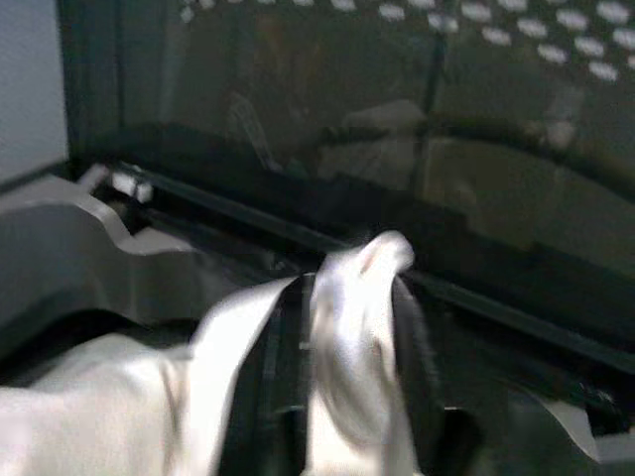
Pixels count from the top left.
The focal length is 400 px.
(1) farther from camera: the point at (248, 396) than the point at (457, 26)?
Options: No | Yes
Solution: No
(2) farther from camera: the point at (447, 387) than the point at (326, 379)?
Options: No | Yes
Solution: No
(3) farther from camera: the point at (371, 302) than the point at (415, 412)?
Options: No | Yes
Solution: Yes
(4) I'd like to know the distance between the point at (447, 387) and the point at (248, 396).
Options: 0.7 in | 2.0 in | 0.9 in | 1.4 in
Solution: 1.4 in
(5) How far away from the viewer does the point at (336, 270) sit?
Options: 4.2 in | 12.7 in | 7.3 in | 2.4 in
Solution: 4.2 in
